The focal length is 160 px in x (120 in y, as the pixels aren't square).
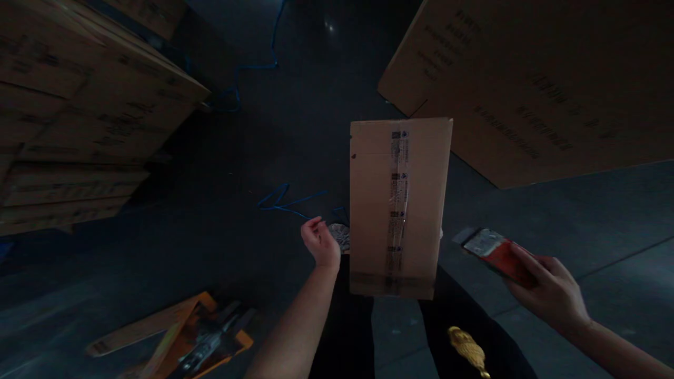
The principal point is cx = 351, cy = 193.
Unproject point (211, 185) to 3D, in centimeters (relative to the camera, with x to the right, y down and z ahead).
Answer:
(-99.1, -7.2, 115.7)

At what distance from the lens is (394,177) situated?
40.8cm

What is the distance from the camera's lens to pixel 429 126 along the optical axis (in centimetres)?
38.2

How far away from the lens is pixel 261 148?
114.1cm

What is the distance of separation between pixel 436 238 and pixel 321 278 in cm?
31.0

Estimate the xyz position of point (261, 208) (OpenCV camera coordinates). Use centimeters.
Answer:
(-56.6, 13.1, 102.9)

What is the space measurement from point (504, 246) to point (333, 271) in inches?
13.11

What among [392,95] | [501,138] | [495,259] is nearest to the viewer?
[495,259]

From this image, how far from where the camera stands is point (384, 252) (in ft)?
1.468

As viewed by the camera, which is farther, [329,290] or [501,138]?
[501,138]

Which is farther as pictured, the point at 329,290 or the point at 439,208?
the point at 439,208

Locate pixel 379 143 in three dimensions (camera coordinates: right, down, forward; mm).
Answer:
(67, -160, 398)

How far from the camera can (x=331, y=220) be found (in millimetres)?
939

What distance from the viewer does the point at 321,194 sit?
0.992 meters

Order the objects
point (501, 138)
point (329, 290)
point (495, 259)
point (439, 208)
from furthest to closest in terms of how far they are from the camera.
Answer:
point (501, 138), point (439, 208), point (329, 290), point (495, 259)

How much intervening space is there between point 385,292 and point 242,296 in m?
1.219

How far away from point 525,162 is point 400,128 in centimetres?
64.7

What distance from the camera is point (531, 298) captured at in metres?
0.270

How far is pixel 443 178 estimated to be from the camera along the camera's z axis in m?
0.399

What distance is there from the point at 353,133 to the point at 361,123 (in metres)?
0.036

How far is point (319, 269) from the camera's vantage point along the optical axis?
0.353 meters

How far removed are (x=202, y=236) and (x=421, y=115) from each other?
5.622ft
